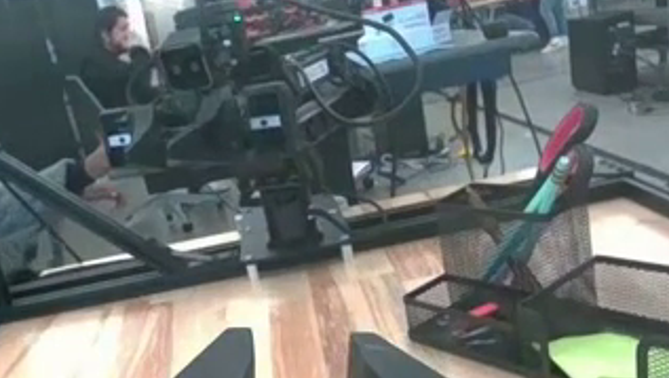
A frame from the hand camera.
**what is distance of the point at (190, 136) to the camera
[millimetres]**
roughly 578 millimetres

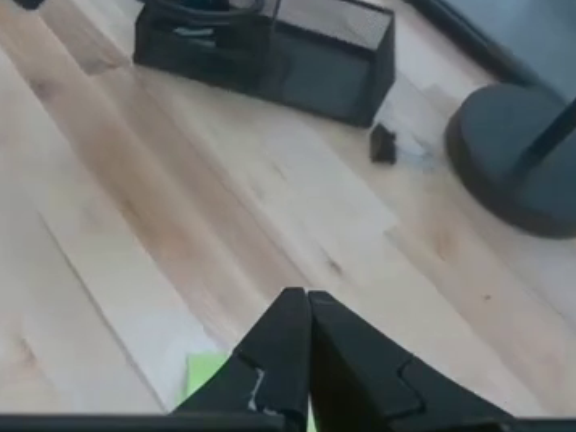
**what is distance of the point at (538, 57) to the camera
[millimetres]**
roughly 2288 millimetres

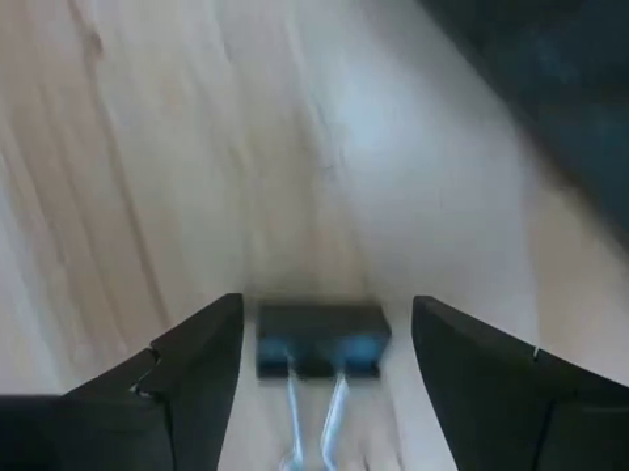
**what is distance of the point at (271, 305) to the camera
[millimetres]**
roughly 105 millimetres

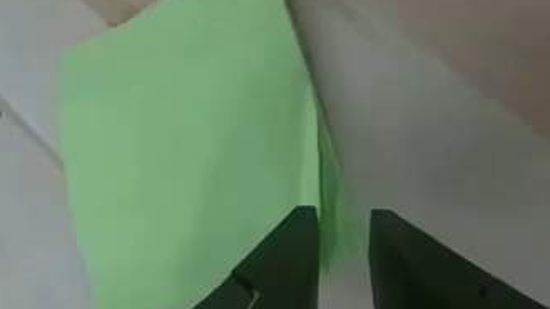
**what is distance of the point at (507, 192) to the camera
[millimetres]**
roughly 107 millimetres

